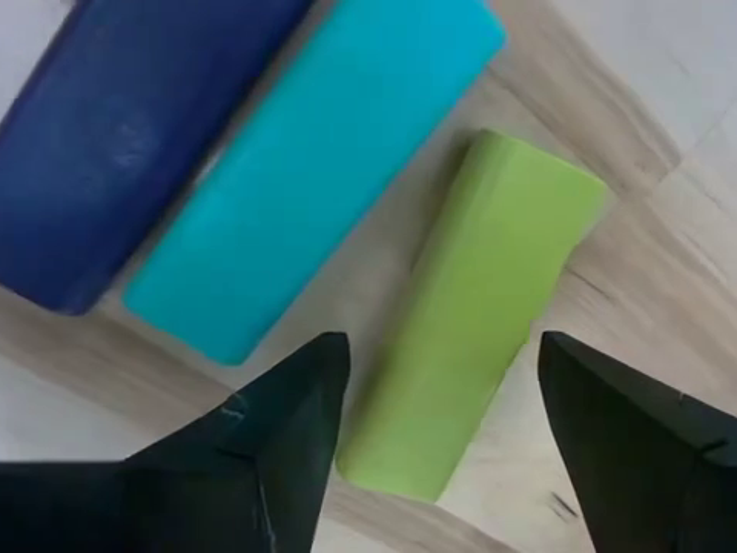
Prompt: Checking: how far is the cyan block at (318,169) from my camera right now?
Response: 3 in

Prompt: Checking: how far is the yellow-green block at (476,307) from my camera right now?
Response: 4 in

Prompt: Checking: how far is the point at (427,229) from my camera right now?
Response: 4 in

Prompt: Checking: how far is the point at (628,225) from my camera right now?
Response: 4 in

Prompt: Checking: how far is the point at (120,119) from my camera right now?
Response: 3 in

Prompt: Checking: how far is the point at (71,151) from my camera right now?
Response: 3 in

